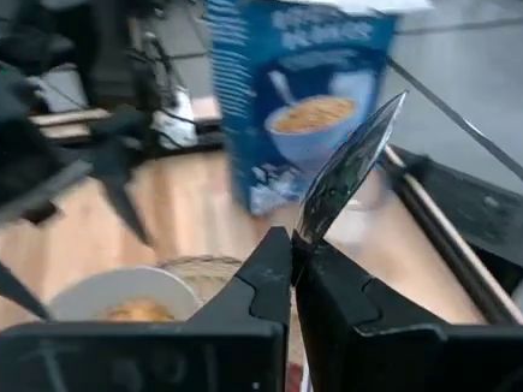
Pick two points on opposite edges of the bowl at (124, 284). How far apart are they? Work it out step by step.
Physical size ≈ 13.5 cm
Opposite edges: (58, 293), (194, 293)
Size in pixels = 194 - 58 = 136 px
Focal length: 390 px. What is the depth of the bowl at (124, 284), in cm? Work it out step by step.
Depth = focal length * physical size / size in pixels = 390 * 13.5 / 136 = 38.7 cm
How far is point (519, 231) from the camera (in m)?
0.852
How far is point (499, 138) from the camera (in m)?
2.270
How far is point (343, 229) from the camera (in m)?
0.414
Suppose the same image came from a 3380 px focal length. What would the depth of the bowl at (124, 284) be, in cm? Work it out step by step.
Depth = focal length * physical size / size in pixels = 3380 * 13.5 / 136 = 335.5 cm
